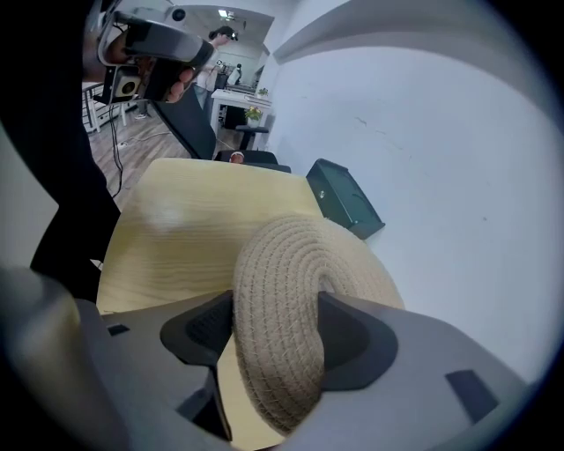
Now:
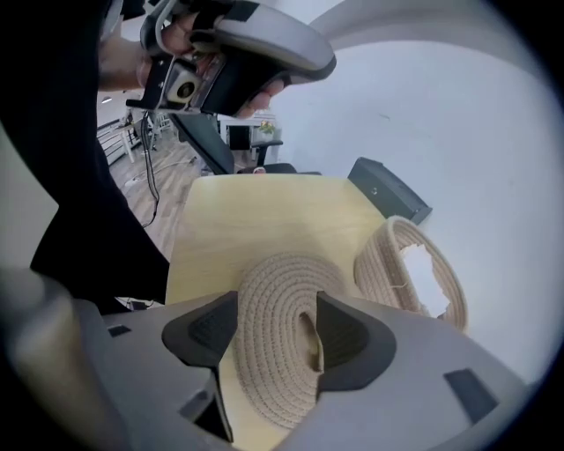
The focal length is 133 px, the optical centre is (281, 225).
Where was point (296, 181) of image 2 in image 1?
[245, 172]
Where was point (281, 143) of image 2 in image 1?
[266, 131]
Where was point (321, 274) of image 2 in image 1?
[223, 260]
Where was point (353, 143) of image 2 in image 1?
[328, 143]
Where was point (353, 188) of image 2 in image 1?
[308, 189]
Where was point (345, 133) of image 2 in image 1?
[323, 132]
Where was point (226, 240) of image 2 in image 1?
[159, 217]
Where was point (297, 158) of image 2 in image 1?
[282, 148]
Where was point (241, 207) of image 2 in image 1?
[181, 191]
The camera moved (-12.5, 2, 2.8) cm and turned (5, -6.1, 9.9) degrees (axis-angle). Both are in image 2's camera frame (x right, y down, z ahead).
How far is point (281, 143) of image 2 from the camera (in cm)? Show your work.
In image 1: (266, 131)
Lens distortion: too large to triangulate
Depth by eye ≈ 91.3 cm
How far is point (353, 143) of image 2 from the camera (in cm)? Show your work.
In image 1: (328, 143)
Lens distortion: too large to triangulate
Depth by eye ≈ 50.3 cm
